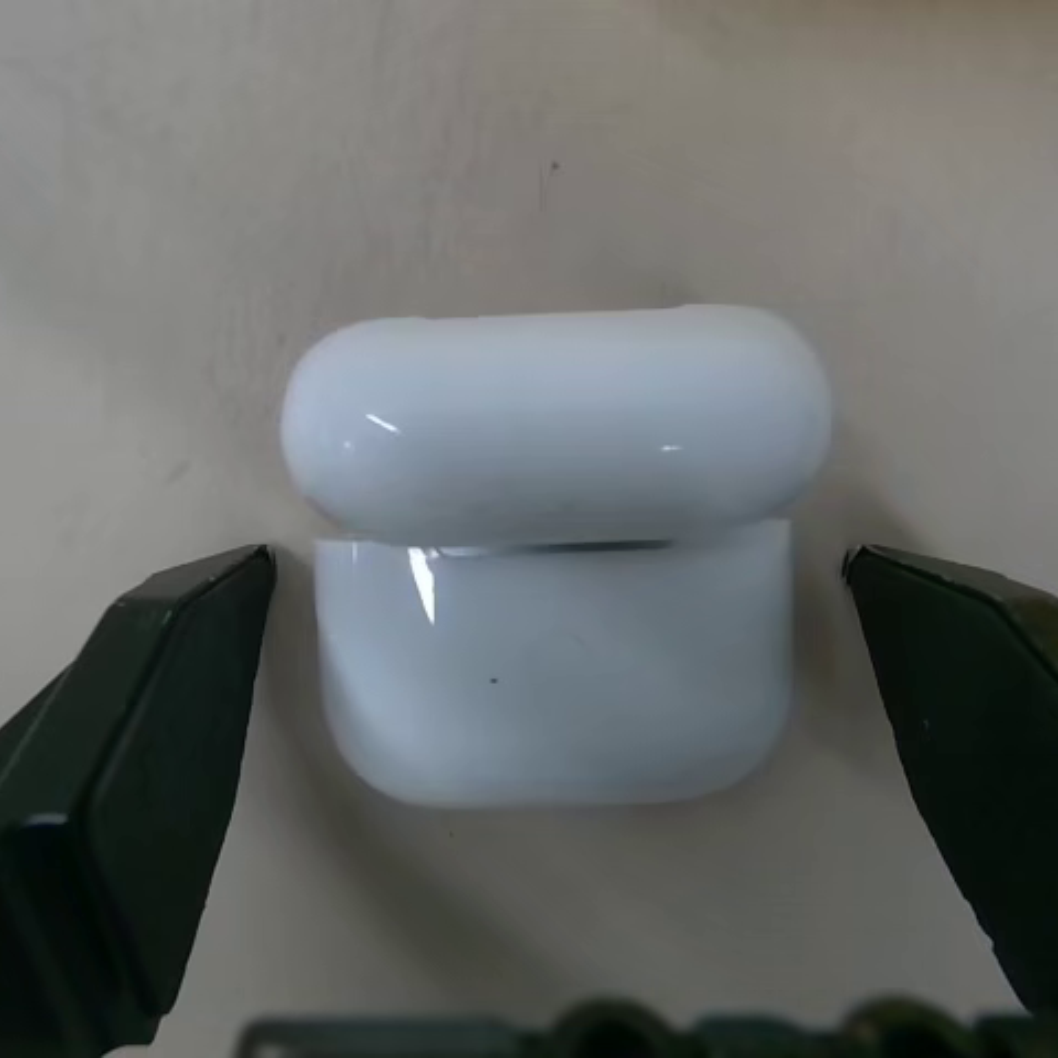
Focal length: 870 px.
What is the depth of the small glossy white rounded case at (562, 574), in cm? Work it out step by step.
True size ≈ 4.7 cm
Edge pixels: (551, 315), (573, 804)
Size in the image = sqrt((573 - 551)^2 + (804 - 315)^2) = 489 px
Depth = focal length * true size / size in the image = 870 * 4.7 / 489 = 8.4 cm
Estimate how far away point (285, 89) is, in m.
0.104
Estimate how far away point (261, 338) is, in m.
0.104
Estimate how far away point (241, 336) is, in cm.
10.4
